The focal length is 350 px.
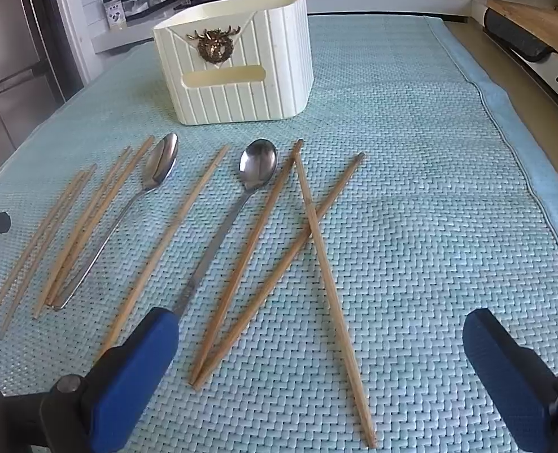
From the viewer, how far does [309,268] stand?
0.23m

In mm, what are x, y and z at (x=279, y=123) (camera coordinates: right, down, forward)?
(-1, -112, 368)

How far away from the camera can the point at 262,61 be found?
0.32 meters

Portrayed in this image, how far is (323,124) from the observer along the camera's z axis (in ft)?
1.13

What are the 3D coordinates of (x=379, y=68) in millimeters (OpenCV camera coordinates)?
(139, -224, 441)

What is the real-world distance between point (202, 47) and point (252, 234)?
20.6 cm

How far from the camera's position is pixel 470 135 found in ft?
1.00

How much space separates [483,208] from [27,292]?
392mm

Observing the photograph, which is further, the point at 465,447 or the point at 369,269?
the point at 369,269

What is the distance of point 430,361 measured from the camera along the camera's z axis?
166mm

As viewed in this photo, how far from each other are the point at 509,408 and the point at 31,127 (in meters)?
1.44

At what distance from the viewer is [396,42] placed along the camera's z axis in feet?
1.70

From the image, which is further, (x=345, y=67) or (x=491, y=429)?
(x=345, y=67)

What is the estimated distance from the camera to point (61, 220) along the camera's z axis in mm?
312

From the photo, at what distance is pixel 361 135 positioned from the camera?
1.067 ft

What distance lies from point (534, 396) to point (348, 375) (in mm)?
118

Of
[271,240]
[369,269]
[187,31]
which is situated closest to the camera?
[369,269]

